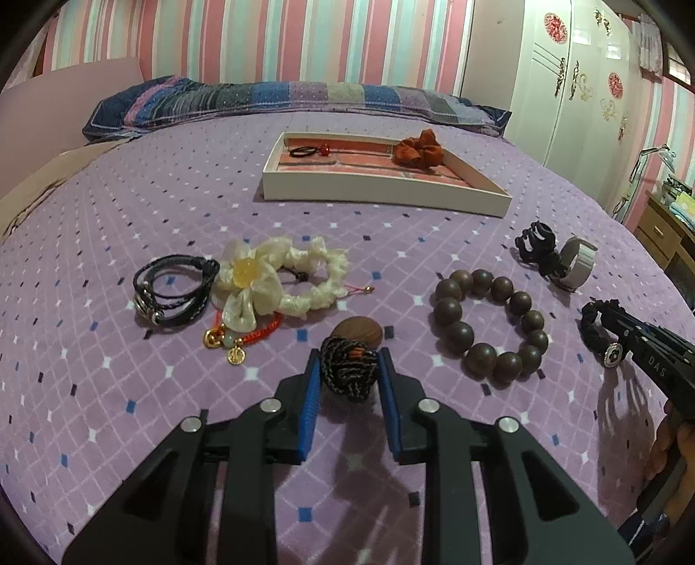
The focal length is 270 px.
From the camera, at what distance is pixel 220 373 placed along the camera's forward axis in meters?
0.129

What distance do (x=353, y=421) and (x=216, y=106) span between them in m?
1.236

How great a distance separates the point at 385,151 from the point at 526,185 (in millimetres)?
344

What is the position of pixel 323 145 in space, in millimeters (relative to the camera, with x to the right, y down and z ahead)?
(-45, -258, 445)

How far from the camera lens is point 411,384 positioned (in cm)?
8.7

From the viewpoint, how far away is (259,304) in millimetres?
141

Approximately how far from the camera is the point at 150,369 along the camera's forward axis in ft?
0.397

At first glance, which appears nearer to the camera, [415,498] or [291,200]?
[415,498]

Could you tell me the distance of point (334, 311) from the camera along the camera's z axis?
17.0 centimetres

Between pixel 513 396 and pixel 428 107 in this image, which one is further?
pixel 428 107

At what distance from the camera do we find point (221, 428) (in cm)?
6.6

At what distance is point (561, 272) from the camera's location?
8.72 inches

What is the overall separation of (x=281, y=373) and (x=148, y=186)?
394mm

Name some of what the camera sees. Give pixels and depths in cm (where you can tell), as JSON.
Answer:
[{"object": "orange scrunchie", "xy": [418, 148], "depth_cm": 43.4}, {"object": "brown stone pendant", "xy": [358, 333], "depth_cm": 13.3}, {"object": "white tray", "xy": [382, 197], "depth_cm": 29.5}, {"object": "red bead", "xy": [325, 149], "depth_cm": 42.0}, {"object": "black leather bracelet", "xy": [173, 287]}, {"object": "cream flower scrunchie", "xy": [279, 278]}]

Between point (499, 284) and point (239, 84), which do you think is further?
point (239, 84)

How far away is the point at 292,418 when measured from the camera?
7.1cm

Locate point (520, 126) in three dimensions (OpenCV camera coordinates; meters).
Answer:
(0.971, -0.892, 1.075)

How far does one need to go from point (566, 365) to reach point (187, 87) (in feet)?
6.026
